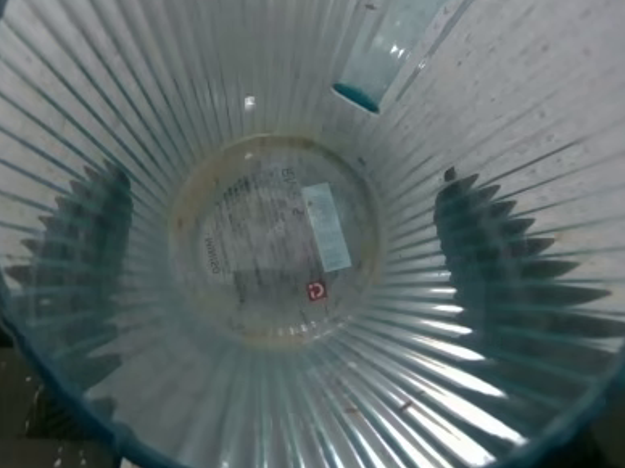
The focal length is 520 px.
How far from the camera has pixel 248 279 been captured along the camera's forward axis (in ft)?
0.492

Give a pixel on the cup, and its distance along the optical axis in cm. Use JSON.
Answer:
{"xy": [277, 246], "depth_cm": 15.2}

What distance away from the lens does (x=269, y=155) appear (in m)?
0.153

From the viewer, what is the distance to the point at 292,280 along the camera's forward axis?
151 mm

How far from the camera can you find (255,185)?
0.152m

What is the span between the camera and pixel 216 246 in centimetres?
15.0

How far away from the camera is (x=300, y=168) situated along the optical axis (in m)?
0.154

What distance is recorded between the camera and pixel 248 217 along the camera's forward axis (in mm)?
151

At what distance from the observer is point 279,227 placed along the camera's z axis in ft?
0.499
